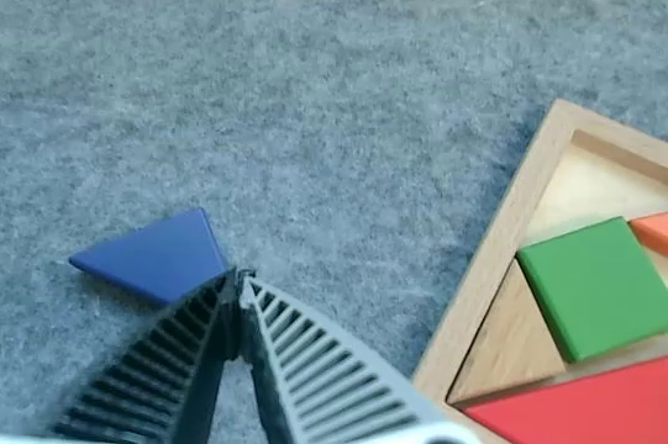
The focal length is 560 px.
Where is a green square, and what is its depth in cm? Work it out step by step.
Pixel: (594, 287)
Endpoints: (576, 229), (618, 347)
Size in the image = sqrt((618 - 576)^2 + (347 - 229)^2) = 125 px
Actual size: about 3.6 cm
Depth = focal length * actual size / size in the image = 560 * 3.6 / 125 = 16.1 cm
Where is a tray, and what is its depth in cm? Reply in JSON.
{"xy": [492, 259], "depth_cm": 17.2}
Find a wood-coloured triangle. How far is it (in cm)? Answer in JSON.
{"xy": [508, 341], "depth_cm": 16.2}
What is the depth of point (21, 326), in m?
0.18
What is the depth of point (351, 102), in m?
0.21
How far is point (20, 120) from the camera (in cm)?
21.8
